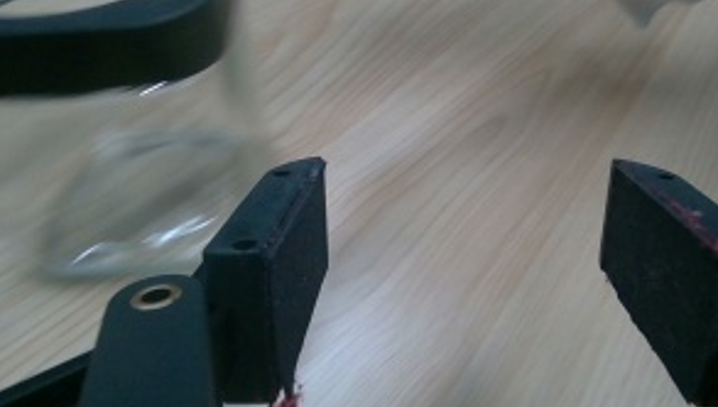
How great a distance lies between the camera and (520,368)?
0.462ft

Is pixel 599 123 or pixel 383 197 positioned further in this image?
pixel 599 123

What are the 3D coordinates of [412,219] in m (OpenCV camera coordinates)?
(0.019, 0.005, 0.180)

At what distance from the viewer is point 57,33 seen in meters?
0.11

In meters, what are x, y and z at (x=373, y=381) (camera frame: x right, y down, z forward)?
(0.004, 0.046, 0.142)

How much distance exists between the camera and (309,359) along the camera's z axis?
147 millimetres

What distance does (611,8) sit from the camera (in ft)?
0.93

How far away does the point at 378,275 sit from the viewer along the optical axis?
0.17 m

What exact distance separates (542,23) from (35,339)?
0.848 ft

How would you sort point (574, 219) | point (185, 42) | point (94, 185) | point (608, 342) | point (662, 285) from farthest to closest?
1. point (94, 185)
2. point (574, 219)
3. point (608, 342)
4. point (185, 42)
5. point (662, 285)

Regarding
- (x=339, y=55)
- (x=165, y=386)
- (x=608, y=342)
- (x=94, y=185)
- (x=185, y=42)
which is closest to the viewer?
(x=165, y=386)

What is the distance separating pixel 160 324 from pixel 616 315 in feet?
0.43

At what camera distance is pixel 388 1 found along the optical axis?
297 millimetres

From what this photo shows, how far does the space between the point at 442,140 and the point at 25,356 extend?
148 mm

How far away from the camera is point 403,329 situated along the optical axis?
15.2 centimetres

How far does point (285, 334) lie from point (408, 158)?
13.1cm

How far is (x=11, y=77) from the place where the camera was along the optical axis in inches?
4.49

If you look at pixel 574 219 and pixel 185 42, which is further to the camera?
pixel 574 219

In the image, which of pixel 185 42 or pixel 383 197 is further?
pixel 383 197

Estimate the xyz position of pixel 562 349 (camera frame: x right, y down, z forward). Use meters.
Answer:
(0.056, 0.040, 0.144)

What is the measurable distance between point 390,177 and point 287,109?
0.199 ft

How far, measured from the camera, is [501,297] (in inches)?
6.17
